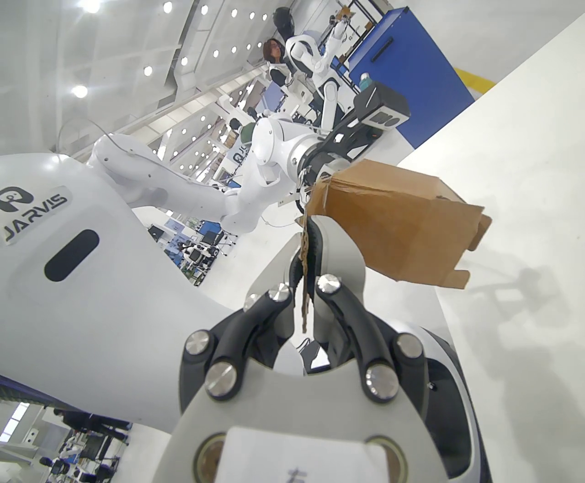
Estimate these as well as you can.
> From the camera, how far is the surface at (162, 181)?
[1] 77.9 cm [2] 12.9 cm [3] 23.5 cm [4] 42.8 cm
4
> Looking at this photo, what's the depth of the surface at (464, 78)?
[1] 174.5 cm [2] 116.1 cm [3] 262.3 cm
1
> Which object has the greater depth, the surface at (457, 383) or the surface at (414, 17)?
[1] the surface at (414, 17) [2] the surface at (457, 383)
1
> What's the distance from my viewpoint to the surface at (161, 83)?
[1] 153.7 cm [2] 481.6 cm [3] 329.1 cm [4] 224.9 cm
2
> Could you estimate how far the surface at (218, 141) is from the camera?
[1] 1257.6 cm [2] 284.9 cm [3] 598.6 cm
3
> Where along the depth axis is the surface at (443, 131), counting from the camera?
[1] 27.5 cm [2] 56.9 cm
2
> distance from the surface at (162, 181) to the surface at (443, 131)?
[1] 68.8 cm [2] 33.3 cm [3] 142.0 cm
1
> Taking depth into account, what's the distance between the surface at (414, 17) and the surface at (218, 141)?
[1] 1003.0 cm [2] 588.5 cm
2
